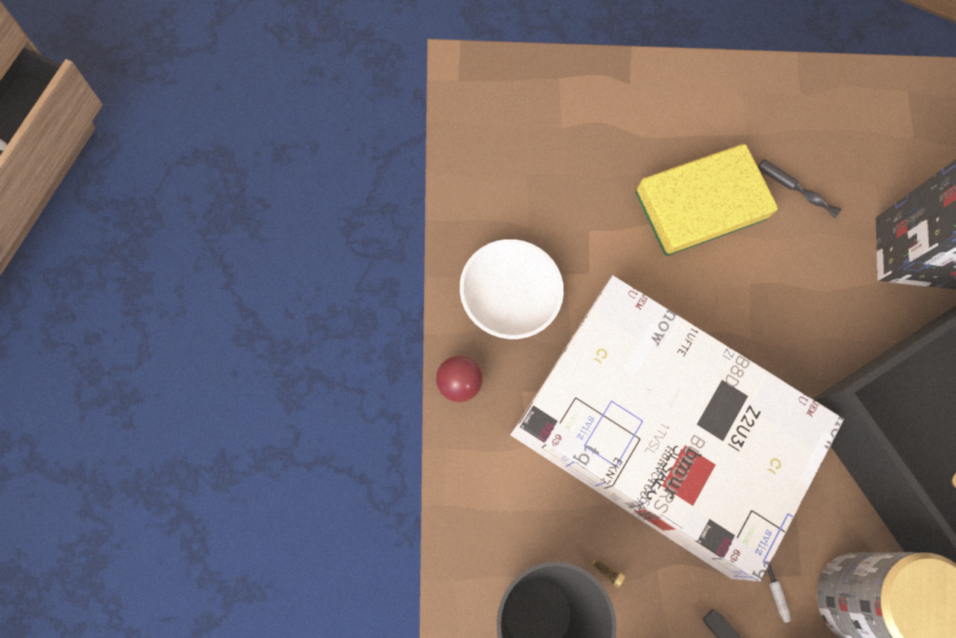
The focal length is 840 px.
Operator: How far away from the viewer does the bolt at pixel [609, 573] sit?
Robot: 68.6 centimetres.
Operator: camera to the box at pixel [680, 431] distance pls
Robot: 66.5 centimetres.
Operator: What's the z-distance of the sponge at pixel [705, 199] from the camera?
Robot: 76.1 centimetres.
